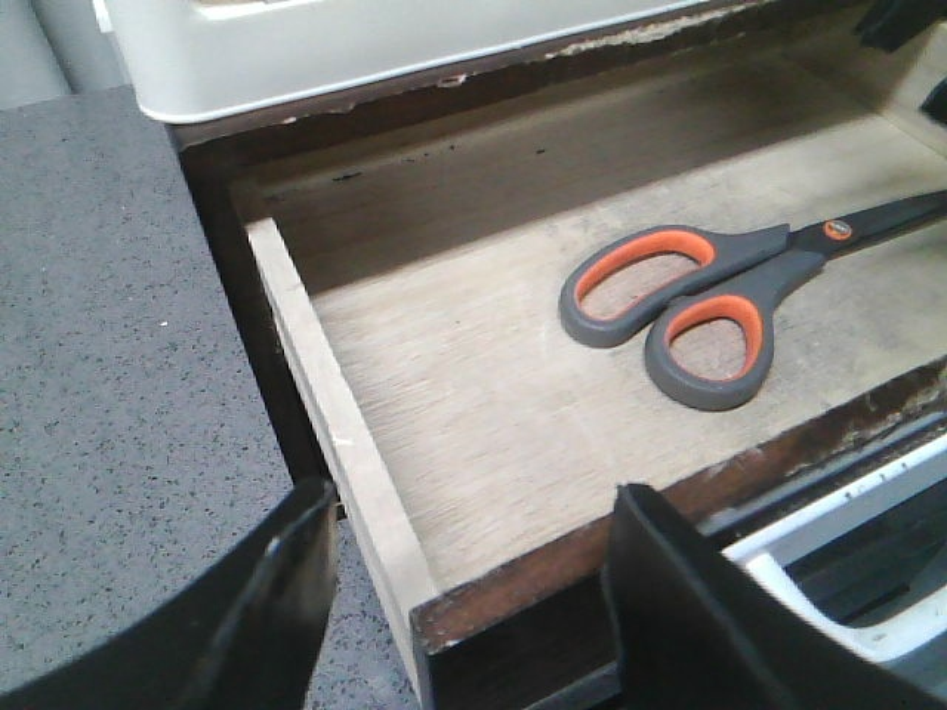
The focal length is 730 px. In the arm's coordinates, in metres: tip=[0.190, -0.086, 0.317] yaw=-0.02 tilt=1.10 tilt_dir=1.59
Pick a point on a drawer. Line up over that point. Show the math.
Drawer: pixel (416, 243)
Going straight down, the gripper lands at: (476, 601)
Offset right in the picture ≈ -0.028 m
Offset up in the picture ≈ 0.174 m
Picture right, in the arm's axes = (cos(yaw), sin(yaw)) = (cos(-0.02), sin(-0.02)) = (1.000, -0.020)
Picture up, in the arm's axes = (-sin(yaw), cos(yaw)) = (0.020, 1.000)
Move = offset right * picture right + offset up * picture up = -0.028 * (1.000, -0.020) + 0.174 * (0.020, 1.000) = (-0.025, 0.175) m
Target = tip + move = (0.190, -0.086) + (-0.025, 0.175) = (0.165, 0.089) m
Distance to move = sqrt((-0.025)^2 + 0.175^2) = 0.177 m
Lined up before the move (within 0.02 m)? 0.177 >= 0.02, so no
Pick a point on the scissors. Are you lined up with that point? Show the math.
Scissors: pixel (745, 274)
Going straight down, the gripper lands at: (476, 601)
Offset right in the picture ≈ 0.100 m
Offset up in the picture ≈ 0.152 m
Picture right, in the arm's axes = (cos(yaw), sin(yaw)) = (cos(-0.02), sin(-0.02)) = (1.000, -0.020)
Picture up, in the arm's axes = (-sin(yaw), cos(yaw)) = (0.020, 1.000)
Move = offset right * picture right + offset up * picture up = 0.100 * (1.000, -0.020) + 0.152 * (0.020, 1.000) = (0.103, 0.150) m
Target = tip + move = (0.190, -0.086) + (0.103, 0.150) = (0.293, 0.064) m
Distance to move = sqrt(0.103^2 + 0.150^2) = 0.182 m
Lined up (within 0.02 m)? 0.182 >= 0.02, so no
